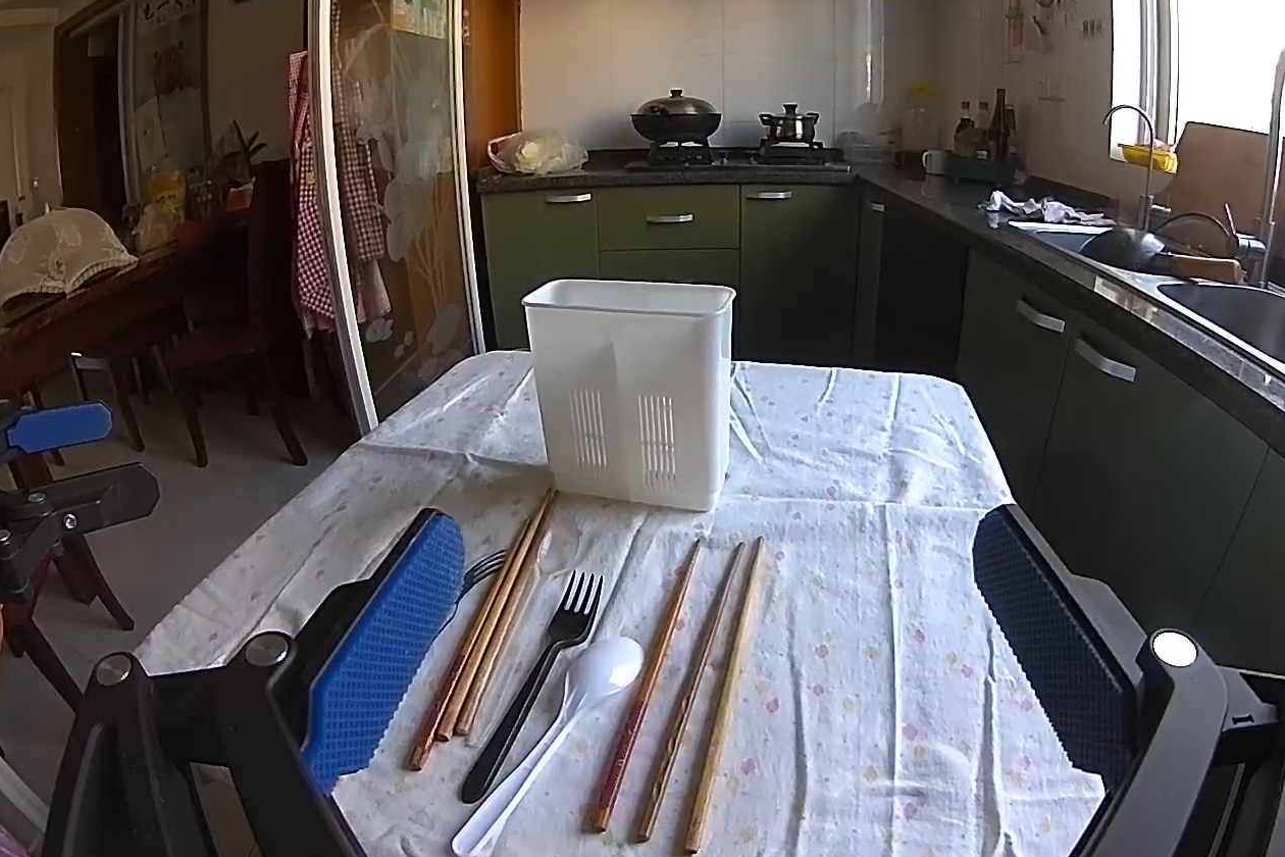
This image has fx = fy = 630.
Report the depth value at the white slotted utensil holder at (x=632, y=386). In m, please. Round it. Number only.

0.43

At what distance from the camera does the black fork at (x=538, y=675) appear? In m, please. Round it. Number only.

0.31

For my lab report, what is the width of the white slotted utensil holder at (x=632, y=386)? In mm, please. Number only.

142

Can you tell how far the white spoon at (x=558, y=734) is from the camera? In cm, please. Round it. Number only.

27

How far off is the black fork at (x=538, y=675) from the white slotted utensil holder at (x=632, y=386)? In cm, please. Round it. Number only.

20

